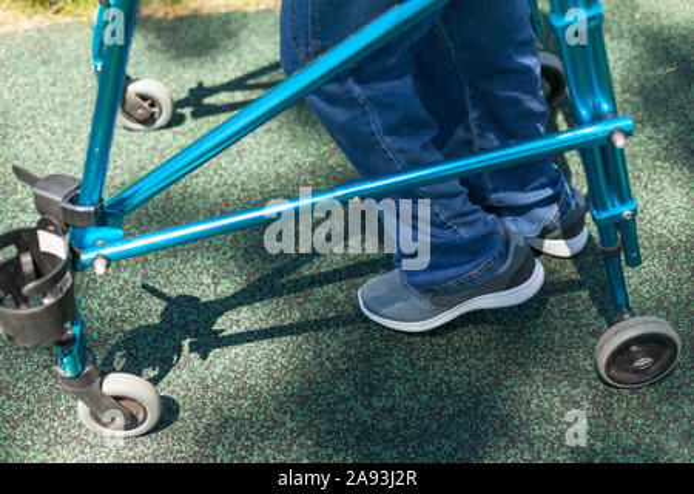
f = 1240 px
the gray sneaker @ (x=451, y=306) distance to camera ... 1.8 m
camera depth of the walker crossbar @ (x=370, y=192) ... 1.5 m
est. distance the gray sneaker @ (x=451, y=306) to the walker crossbar @ (x=370, y=192) ... 0.3 m
pixel (x=383, y=355) depth (from camera) ... 1.8 m
